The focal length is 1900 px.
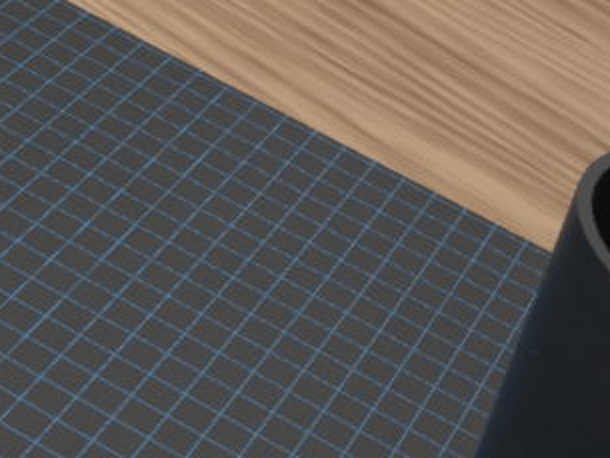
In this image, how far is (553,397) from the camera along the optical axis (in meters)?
0.369

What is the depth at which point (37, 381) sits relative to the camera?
0.432 metres

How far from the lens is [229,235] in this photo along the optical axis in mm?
499

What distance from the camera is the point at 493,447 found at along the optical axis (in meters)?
0.393

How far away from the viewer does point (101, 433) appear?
0.426 metres

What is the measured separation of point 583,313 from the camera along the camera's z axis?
14.08 inches

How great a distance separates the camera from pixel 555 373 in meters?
0.368

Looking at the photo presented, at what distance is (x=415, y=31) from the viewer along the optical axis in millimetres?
615

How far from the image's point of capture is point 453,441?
46.4cm
